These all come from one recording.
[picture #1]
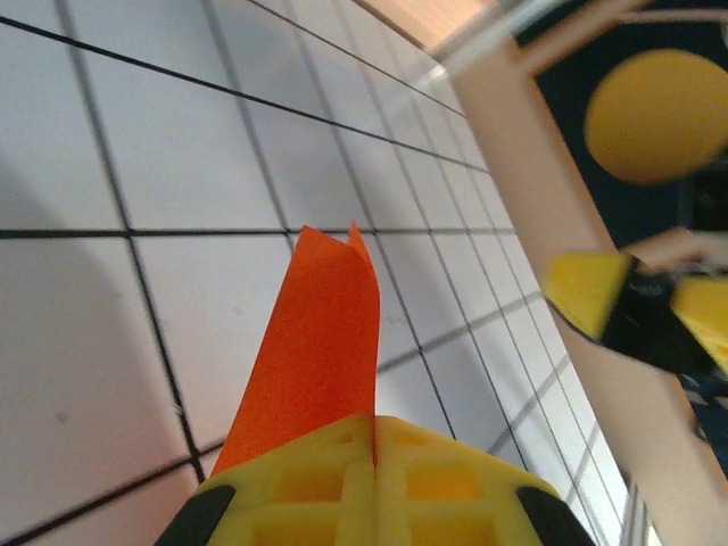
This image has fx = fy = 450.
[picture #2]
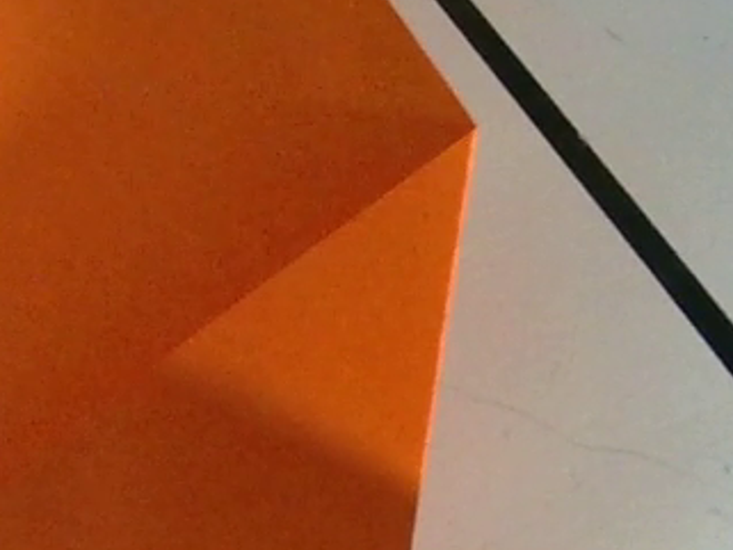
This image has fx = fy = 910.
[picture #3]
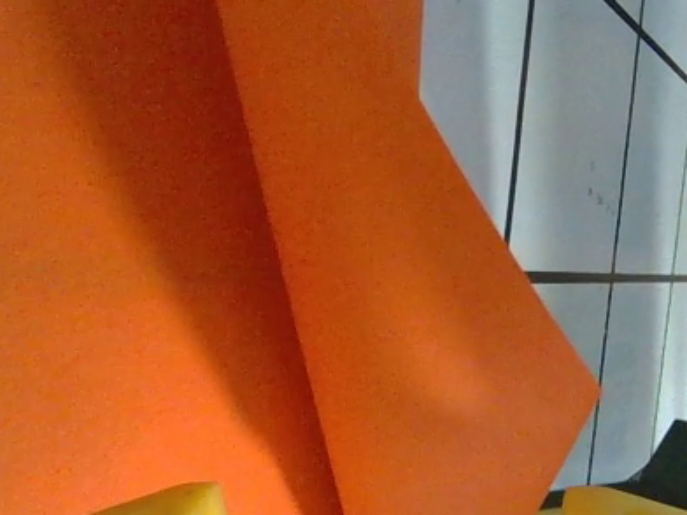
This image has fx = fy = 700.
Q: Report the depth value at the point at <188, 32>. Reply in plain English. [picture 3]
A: The estimated depth of the point at <188, 32> from the camera is 10.8 cm.
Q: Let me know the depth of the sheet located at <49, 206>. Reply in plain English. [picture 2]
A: Judging by eye, the sheet located at <49, 206> is 10.1 cm from the camera.
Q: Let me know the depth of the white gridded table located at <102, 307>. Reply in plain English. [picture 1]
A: The white gridded table located at <102, 307> sits 17.7 cm from the camera.
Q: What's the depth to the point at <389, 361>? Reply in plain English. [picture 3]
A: The range from the camera to the point at <389, 361> is 10.8 cm.
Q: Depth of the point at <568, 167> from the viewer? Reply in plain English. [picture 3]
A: Seen from the camera, the point at <568, 167> lies at a depth of 22.9 cm.
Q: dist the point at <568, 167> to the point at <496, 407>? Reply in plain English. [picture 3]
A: A string stretched from the point at <568, 167> to the point at <496, 407> would measure 14.1 cm.
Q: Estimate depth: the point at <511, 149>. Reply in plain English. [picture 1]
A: The distance from the camera to the point at <511, 149> comes out to 72.6 cm.
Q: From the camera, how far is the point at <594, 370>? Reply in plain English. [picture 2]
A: The range from the camera to the point at <594, 370> is 12.0 cm.
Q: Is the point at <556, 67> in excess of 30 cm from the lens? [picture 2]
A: No.
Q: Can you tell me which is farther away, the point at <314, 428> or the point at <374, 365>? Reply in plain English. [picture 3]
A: Comparing how far the point at <314, 428> and the point at <374, 365> are from the camera, the farther is the point at <314, 428>.
